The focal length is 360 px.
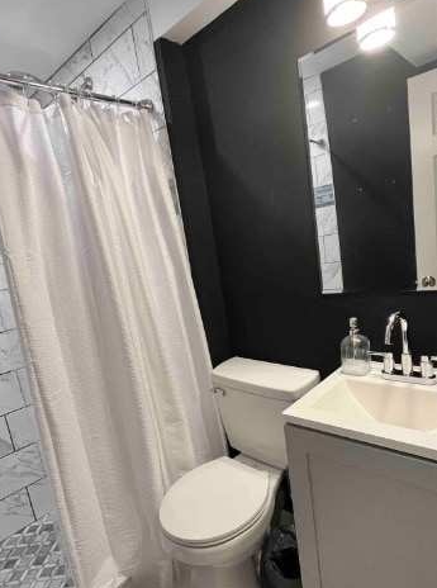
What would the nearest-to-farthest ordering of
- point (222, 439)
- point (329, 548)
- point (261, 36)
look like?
point (329, 548)
point (261, 36)
point (222, 439)

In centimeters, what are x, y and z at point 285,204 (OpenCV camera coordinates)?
(26, -34, 146)

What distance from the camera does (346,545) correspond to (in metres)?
0.95

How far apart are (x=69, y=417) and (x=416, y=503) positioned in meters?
1.04

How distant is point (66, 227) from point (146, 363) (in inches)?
23.0

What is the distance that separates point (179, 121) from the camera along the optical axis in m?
1.63

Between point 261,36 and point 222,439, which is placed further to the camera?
point 222,439

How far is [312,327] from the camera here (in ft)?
4.83

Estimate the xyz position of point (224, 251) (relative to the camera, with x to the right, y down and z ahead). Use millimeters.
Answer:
(29, -192, 1723)

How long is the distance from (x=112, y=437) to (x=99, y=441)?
5 cm

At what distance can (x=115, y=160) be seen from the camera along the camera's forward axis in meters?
1.43

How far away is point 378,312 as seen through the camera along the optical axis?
1.28 metres

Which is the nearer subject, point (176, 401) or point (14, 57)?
point (176, 401)

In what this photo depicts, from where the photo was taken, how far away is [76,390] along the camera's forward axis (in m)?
1.29

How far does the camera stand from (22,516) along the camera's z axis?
1.96 m

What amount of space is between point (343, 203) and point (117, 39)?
1217 millimetres

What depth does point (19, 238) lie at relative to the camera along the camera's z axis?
1.15 metres

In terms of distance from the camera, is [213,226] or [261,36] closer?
[261,36]

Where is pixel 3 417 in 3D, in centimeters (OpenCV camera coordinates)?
(-118, 68, 194)

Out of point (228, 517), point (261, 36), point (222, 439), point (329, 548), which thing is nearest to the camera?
point (329, 548)

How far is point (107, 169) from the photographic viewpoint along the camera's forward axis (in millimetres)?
1371

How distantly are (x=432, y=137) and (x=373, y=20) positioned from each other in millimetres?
389

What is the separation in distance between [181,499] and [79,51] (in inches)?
80.1
